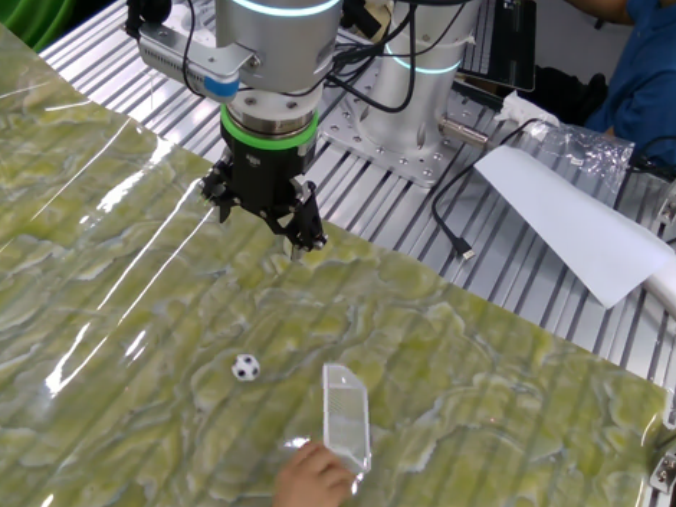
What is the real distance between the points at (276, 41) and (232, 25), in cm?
3.7
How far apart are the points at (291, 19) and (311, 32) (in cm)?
1.8
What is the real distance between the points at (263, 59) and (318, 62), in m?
0.045
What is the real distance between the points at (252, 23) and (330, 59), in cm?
7.8
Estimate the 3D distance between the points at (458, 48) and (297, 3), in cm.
61.4
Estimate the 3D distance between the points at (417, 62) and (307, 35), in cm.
57.0
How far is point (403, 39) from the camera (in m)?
1.002
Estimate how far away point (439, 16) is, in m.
0.948
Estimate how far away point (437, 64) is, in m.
1.013
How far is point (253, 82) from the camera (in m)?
0.517
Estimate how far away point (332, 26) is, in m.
0.502
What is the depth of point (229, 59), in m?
0.515
